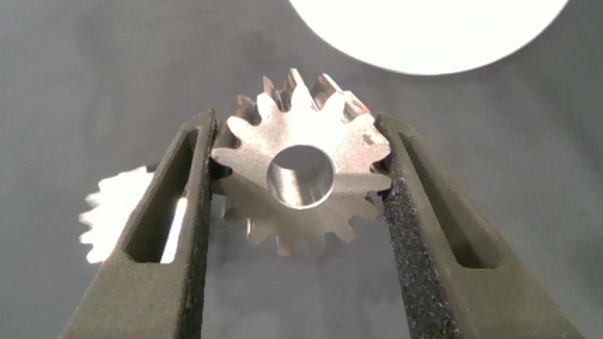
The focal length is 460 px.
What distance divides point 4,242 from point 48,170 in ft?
0.151

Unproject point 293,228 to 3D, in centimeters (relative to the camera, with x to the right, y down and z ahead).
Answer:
(-0.2, 1.4, 11.1)

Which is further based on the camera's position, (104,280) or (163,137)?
(163,137)

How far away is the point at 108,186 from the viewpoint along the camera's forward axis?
207 mm

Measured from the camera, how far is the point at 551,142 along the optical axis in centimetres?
22.7

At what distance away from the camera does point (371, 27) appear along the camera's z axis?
0.215 m

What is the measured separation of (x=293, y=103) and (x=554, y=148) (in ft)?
0.572

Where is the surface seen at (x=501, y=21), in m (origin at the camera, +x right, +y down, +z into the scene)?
(0.093, -0.070, 0.219)

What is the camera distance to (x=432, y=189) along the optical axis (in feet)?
0.327

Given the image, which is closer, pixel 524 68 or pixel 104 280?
pixel 104 280

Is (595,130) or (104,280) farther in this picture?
(595,130)

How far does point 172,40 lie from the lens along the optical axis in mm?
224

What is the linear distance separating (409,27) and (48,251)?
215mm

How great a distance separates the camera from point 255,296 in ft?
0.763

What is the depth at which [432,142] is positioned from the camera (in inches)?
8.94

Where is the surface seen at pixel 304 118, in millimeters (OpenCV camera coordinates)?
(0, -11, 103)

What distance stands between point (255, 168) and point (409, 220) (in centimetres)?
3.5

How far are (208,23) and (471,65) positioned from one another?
0.129m

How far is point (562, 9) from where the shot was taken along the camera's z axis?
224mm

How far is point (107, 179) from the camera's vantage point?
0.690ft

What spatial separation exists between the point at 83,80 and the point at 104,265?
0.183 metres
